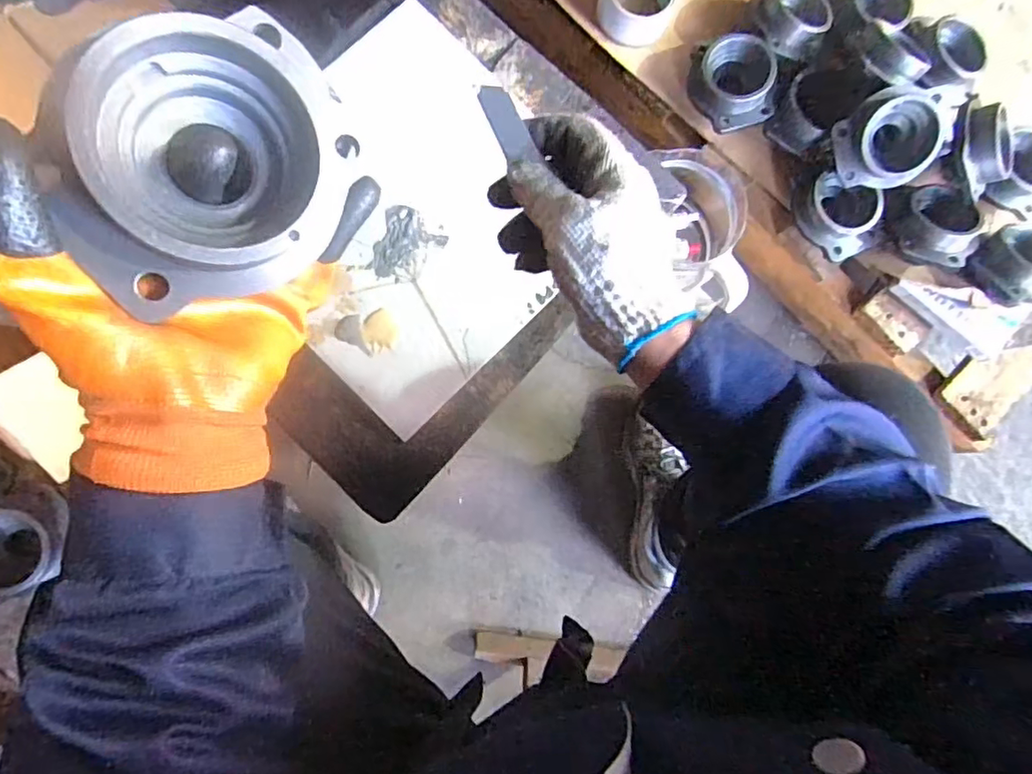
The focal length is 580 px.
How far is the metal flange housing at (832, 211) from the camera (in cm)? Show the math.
Opposite edges: (791, 211), (884, 211)
Physical size ≈ 11.5 cm
Size in pixels = 884 - 791 = 93 px
Distance = focal length * physical size / size in pixels = 580 * 11.5 / 93 = 71.7 cm
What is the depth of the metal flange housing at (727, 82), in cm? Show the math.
Opposite edges: (732, 33), (732, 132)
Physical size ≈ 12.3 cm
Size in pixels = 132 - 33 = 99 px
Distance = focal length * physical size / size in pixels = 580 * 12.3 / 99 = 72.1 cm
